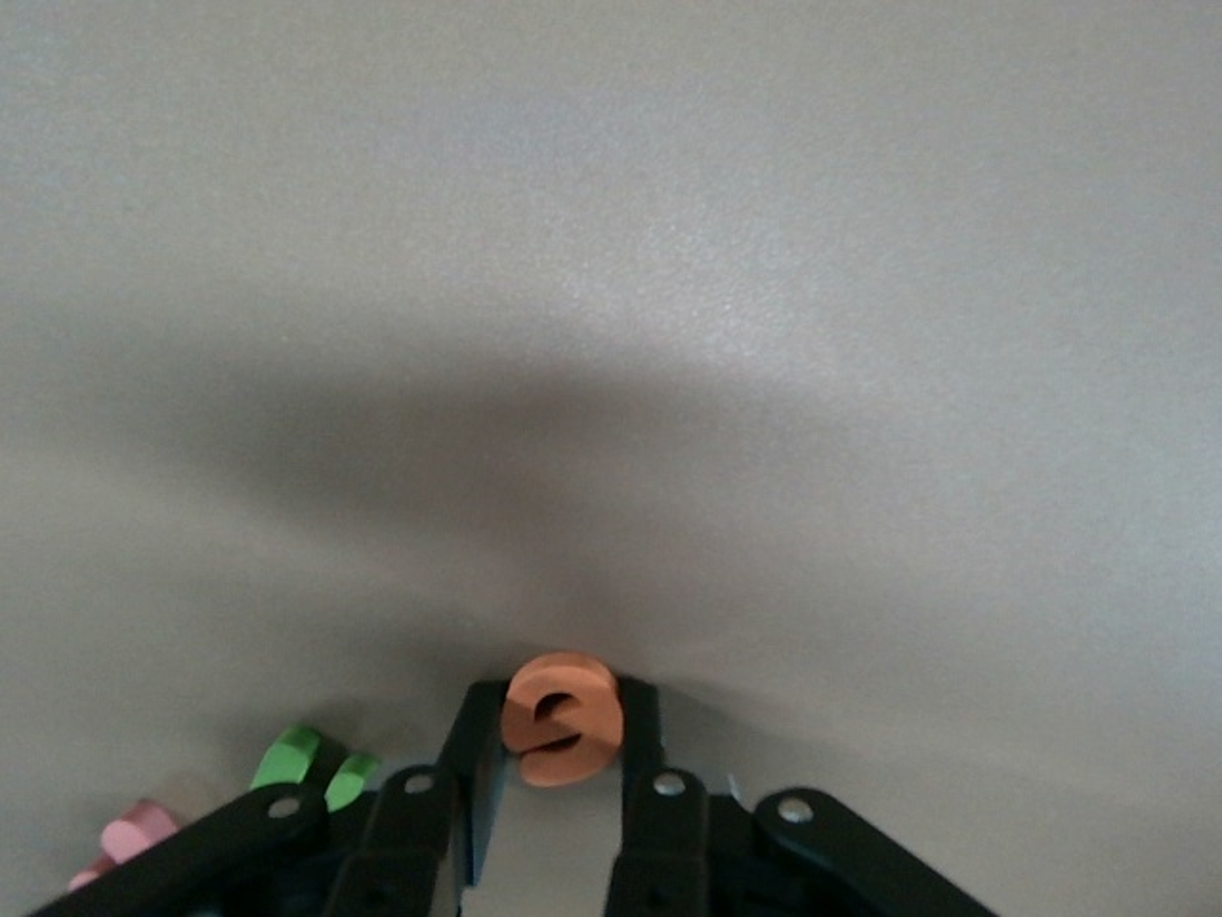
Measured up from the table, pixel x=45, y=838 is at 0.0 centimeters.
